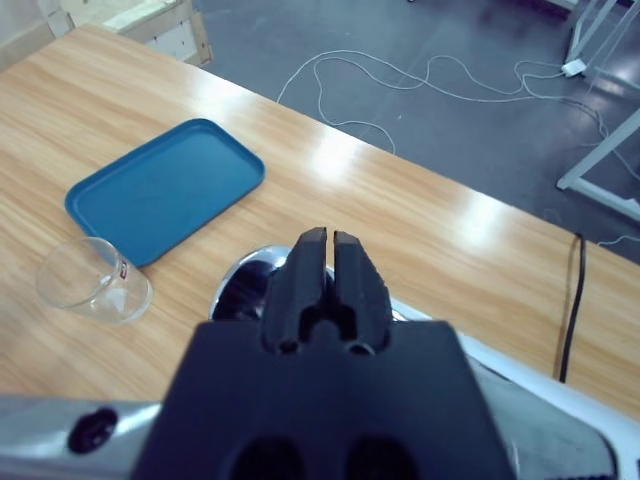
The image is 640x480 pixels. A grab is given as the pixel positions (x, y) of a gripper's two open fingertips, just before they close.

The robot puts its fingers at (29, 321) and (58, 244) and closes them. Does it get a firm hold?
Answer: No

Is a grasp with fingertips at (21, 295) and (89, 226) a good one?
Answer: No

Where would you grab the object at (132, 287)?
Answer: [[56, 319], [125, 245]]

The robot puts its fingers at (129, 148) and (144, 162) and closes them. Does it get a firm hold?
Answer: Yes

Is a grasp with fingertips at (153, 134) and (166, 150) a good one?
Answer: Yes

